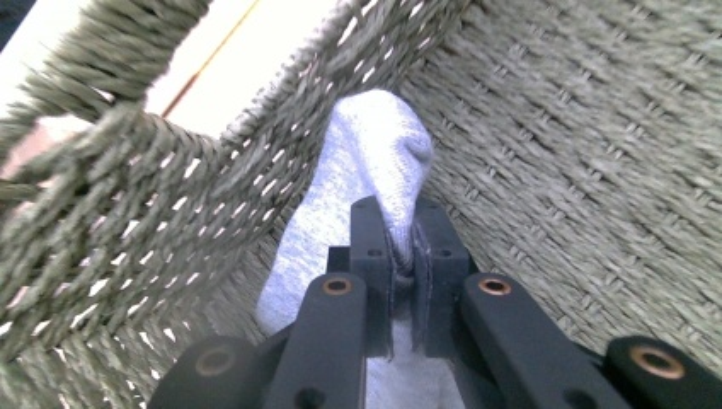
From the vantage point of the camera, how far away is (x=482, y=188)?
0.472 ft

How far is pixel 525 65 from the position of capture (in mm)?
144

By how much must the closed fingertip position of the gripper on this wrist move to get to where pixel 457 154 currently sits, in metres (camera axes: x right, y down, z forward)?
(0.030, -0.026, 0.036)

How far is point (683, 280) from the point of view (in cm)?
12.0

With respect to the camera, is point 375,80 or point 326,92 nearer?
point 326,92

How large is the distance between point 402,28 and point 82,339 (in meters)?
0.15

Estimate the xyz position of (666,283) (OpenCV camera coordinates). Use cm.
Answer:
(10.1, 2.7, 12.1)

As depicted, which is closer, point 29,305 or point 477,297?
point 477,297

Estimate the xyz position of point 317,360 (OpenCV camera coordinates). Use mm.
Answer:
(-6, 22, 53)

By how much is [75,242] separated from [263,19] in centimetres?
14.8

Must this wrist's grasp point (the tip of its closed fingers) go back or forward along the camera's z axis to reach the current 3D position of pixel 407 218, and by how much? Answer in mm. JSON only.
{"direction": "back", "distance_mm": 19}

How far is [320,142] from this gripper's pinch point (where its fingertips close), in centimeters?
5.1

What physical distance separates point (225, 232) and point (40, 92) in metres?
0.08

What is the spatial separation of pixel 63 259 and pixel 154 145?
0.04m

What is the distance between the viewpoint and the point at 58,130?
0.07 meters

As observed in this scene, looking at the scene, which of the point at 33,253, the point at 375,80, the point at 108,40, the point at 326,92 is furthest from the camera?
the point at 375,80

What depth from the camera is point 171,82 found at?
198 millimetres

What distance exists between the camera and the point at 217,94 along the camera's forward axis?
0.20 meters

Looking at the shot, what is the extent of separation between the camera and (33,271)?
0.302 ft

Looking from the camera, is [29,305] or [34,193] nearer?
[34,193]

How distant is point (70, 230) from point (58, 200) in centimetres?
1.2

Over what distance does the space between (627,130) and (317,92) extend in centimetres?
11.0

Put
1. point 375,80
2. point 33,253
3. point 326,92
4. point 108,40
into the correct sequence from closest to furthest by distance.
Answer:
point 108,40, point 33,253, point 326,92, point 375,80

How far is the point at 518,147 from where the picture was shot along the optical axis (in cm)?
14.1

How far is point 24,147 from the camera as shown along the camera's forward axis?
71 millimetres

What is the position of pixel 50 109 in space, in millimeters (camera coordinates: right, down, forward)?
(-58, -17, 69)

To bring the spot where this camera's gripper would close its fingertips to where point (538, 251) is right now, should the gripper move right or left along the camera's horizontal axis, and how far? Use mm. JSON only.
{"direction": "right", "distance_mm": 57}
